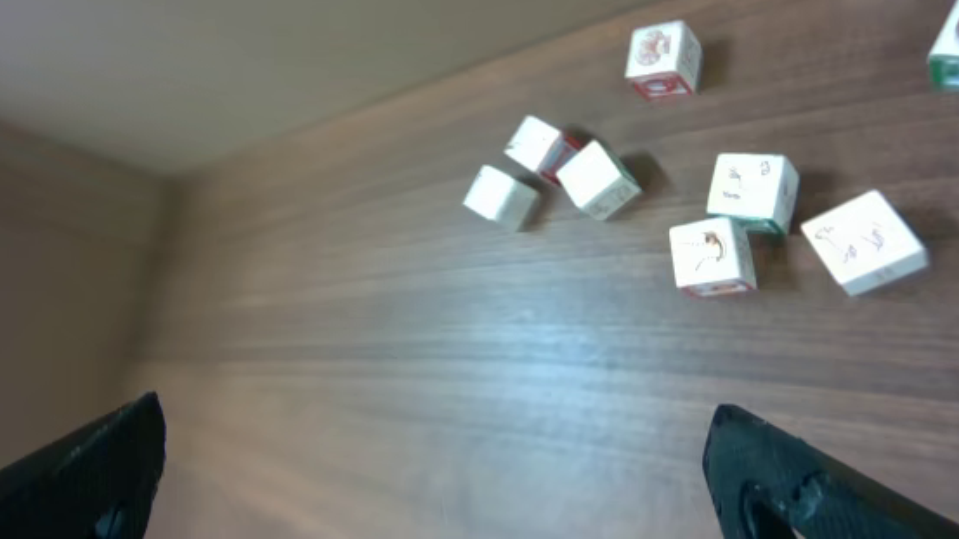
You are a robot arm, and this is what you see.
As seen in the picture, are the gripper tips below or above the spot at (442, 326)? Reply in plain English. The gripper tips appear below the spot at (442, 326) in the picture.
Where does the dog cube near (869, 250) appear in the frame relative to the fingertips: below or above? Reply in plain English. In the frame, the dog cube near (869, 250) is above the fingertips.
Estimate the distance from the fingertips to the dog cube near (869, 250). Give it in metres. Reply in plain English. The dog cube near (869, 250) lies roughly 0.216 metres from the fingertips.
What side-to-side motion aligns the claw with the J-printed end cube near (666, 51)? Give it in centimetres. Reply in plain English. I need to move sideways to line up with the J-printed end cube near (666, 51), and the move is 12.5 centimetres to the right.
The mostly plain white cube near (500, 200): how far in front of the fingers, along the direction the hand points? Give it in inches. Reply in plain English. Along the gripper's pointing direction, the mostly plain white cube near (500, 200) lies ahead of the fingertips by 10.3 inches.
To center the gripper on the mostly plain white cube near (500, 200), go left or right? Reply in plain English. To bring the tool in line with the mostly plain white cube near (500, 200), nudge it right.
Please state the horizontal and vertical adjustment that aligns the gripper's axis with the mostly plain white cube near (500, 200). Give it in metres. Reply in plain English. Aligning the claw with the mostly plain white cube near (500, 200) in the gripper's own frame takes 0.040 metres to the right and 0.064 metres down.
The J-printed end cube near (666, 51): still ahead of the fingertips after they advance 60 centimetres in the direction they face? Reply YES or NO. NO
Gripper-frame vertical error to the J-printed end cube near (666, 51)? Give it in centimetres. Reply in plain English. The up/down offset of the J-printed end cube near (666, 51) from the tool axis, in gripper coordinates, is 3.1 centimetres up.
